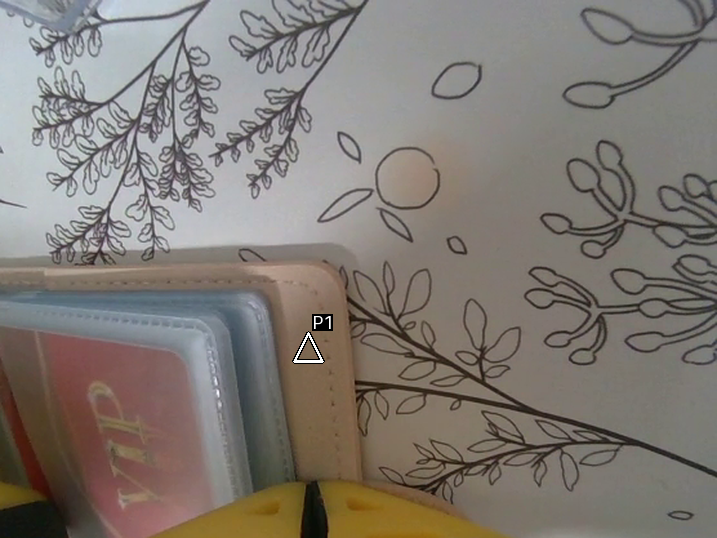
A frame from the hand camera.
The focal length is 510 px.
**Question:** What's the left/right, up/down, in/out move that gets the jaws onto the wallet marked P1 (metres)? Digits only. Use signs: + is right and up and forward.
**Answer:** [-0.001, +0.032, +0.001]

